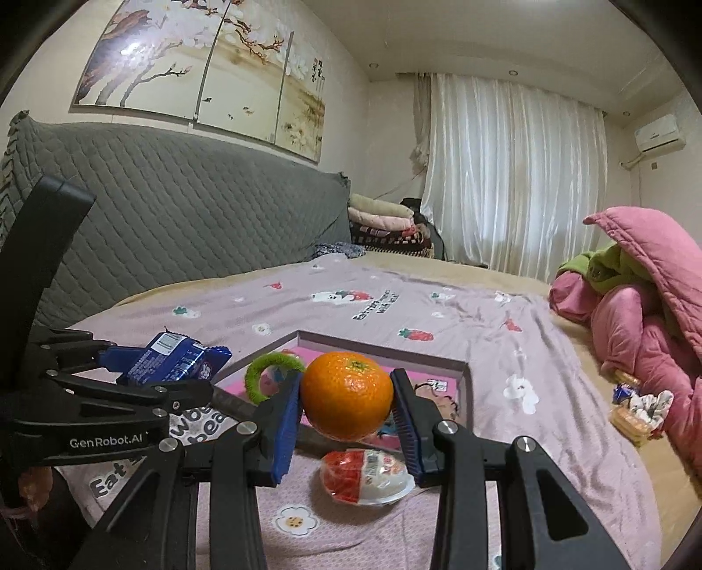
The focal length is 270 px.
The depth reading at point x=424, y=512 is 0.17 meters.
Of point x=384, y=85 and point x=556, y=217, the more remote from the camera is point x=384, y=85.
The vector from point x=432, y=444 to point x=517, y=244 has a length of 2.92 meters.
